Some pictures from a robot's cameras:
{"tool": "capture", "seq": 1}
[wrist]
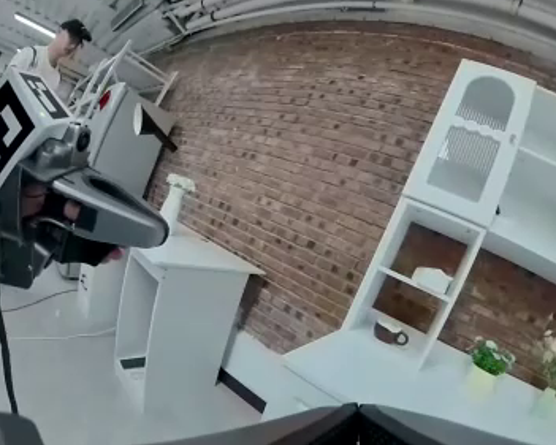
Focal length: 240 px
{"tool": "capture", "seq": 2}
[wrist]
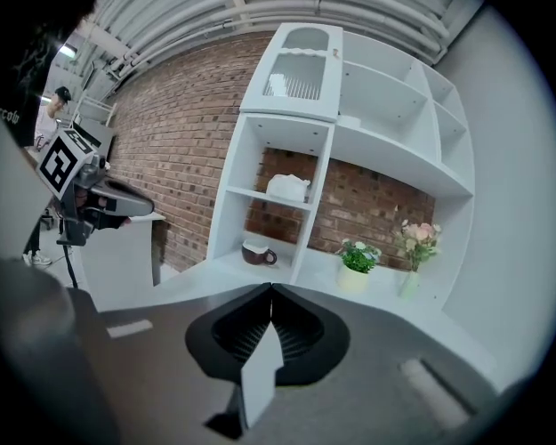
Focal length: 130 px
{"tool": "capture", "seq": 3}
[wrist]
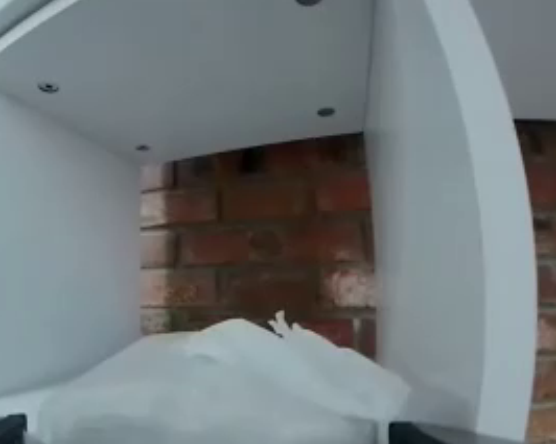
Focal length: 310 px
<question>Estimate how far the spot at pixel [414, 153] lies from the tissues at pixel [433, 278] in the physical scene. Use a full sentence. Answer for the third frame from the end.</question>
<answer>The tissues at pixel [433, 278] and the spot at pixel [414, 153] are 0.697 m apart.</answer>
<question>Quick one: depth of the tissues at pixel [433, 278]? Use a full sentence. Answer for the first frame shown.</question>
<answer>The depth of the tissues at pixel [433, 278] is 0.595 m.</answer>
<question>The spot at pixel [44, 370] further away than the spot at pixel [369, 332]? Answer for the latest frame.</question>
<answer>no</answer>
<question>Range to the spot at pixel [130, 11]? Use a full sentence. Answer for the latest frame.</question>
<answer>From where the picture was taken, the spot at pixel [130, 11] is about 0.147 m away.</answer>
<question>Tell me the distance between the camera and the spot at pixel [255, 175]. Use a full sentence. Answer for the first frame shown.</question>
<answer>The spot at pixel [255, 175] sits 1.534 m from the camera.</answer>
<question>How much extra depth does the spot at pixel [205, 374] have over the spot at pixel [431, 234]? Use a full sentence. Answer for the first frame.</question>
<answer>The camera's distance to the spot at pixel [205, 374] is greater than its distance to the spot at pixel [431, 234] by 0.236 m.</answer>
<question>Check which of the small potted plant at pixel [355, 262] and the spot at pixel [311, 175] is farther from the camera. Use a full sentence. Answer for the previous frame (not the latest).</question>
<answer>Of the two, the small potted plant at pixel [355, 262] and the spot at pixel [311, 175], the farther is the spot at pixel [311, 175].</answer>
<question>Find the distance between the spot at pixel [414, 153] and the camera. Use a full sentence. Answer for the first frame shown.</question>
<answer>The photo places the spot at pixel [414, 153] at a depth of 1.036 m.</answer>
